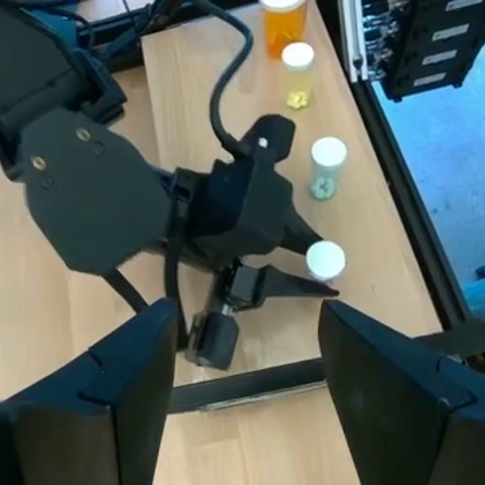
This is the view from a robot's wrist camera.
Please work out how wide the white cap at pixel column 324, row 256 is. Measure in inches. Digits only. 1.0
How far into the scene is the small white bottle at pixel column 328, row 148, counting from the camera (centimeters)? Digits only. 33.5
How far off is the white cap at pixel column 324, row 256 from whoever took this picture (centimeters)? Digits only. 30.5
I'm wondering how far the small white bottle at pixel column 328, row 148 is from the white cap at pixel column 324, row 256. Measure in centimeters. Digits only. 8.8
